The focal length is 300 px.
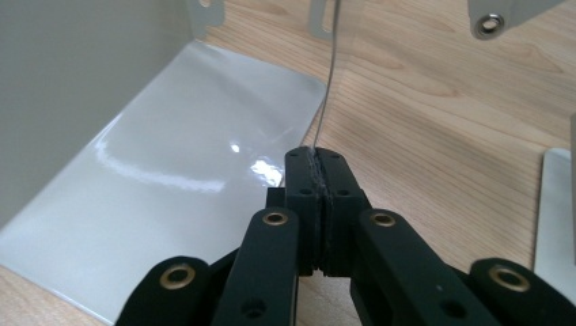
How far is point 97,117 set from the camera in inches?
5.22

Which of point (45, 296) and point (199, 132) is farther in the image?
point (199, 132)

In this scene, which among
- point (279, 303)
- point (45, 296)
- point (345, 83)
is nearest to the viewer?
point (279, 303)

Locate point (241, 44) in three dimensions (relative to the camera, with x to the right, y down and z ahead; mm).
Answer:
(-27, -70, 174)

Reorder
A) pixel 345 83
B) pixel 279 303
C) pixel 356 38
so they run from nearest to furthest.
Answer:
pixel 279 303 < pixel 345 83 < pixel 356 38

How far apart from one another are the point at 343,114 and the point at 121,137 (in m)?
0.105

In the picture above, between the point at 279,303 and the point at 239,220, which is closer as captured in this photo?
the point at 279,303

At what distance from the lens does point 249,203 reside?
121mm

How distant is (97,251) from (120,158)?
0.041 metres

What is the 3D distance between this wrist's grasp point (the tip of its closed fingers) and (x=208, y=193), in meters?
0.043

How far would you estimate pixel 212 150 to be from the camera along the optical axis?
133 mm

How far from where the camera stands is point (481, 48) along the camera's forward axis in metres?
0.186

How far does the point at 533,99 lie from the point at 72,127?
0.233 m

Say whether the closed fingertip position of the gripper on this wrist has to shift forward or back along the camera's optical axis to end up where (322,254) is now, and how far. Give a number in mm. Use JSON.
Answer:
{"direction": "back", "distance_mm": 33}

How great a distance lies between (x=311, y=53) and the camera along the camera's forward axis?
17.3 cm

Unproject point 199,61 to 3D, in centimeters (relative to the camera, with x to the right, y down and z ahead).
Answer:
(-4.9, -5.6, 16.3)

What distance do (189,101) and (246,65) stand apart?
0.038 m

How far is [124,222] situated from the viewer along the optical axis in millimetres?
113

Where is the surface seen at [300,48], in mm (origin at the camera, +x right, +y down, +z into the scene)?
(8, -68, 175)

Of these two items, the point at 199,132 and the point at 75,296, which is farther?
the point at 199,132

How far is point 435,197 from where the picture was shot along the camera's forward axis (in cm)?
12.7

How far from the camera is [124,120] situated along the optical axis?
0.139 metres

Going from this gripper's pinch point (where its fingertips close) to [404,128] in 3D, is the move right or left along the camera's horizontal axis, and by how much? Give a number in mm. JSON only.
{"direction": "right", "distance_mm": 49}

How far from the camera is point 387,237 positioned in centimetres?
6.3

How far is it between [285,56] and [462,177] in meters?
0.112

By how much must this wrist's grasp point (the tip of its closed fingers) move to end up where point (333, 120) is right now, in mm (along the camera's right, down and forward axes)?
(14, -28, 35)

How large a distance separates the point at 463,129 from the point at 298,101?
0.085 metres
